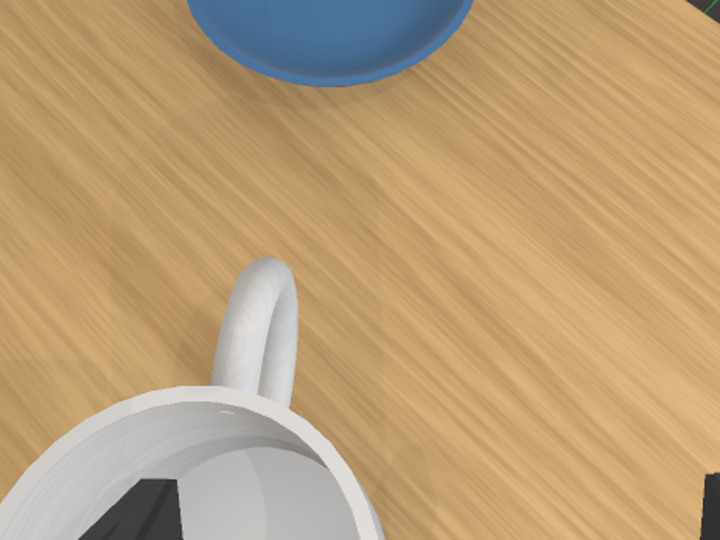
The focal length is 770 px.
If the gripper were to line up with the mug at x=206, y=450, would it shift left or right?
For the mug at x=206, y=450, it's left.

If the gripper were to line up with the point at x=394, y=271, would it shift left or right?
For the point at x=394, y=271, it's left.

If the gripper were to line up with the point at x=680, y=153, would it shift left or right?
For the point at x=680, y=153, it's right.

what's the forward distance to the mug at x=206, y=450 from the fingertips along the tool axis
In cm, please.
The mug at x=206, y=450 is 7.9 cm ahead.

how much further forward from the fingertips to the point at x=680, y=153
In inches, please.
6.3 in.

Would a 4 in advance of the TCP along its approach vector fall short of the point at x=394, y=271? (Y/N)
Y

